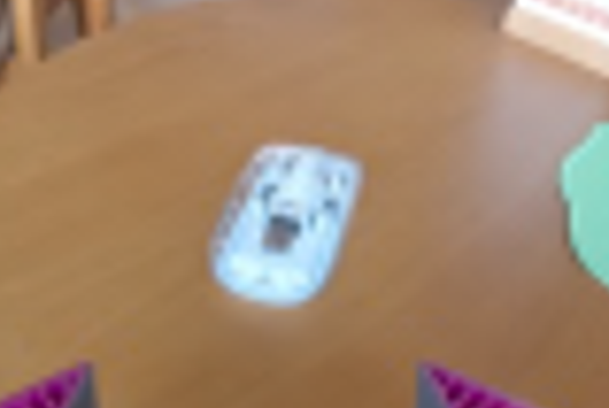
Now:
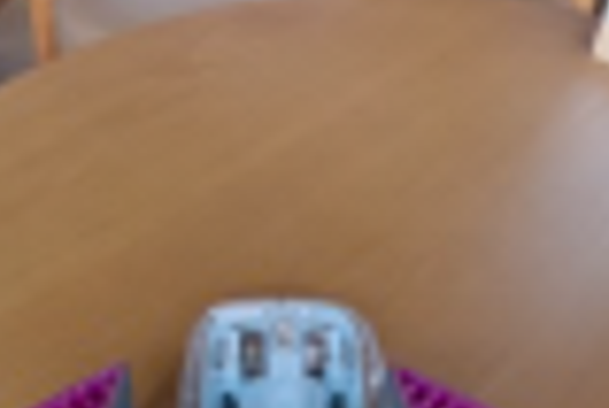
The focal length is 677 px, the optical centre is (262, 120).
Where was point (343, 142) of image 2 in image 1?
[317, 71]
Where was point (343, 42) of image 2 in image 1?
[324, 18]
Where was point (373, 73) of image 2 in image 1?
[343, 35]
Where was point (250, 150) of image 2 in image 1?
[258, 72]
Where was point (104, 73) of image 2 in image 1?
[163, 30]
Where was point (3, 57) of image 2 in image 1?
[54, 57]
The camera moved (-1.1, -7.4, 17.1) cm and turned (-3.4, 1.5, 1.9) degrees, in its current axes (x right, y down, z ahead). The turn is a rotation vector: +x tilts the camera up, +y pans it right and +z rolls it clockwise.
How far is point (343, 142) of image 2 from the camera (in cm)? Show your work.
In image 1: (317, 71)
Lens distortion: small
Without the rotation = (317, 71) rotated by (3.4, -1.5, -1.9) degrees = (297, 29)
Parallax in y = 29 - 142 = -113 px
Pixels from centre = 29 - 120 = -91 px
Depth = (focal length * move down - pixels from centre * move ahead) / parallax = (677 * (-7.4) - (-91) * 17.1) / (-113) = (-5009.8 - (-1556.1)) / (-113) = -3453.7 / (-113) = 30.6 cm
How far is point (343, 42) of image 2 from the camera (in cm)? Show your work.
In image 1: (324, 18)
Lens distortion: small
Without the rotation = (324, 18) rotated by (3.4, -1.5, -1.9) degrees = (303, -25)
Parallax in y = -25 - 42 = -67 px
Pixels from centre = -25 - 120 = -145 px
Depth = (focal length * move down - pixels from centre * move ahead) / parallax = (677 * (-7.4) - (-145) * 17.1) / (-67) = (-5009.8 - (-2479.5)) / (-67) = -2530.3 / (-67) = 37.8 cm
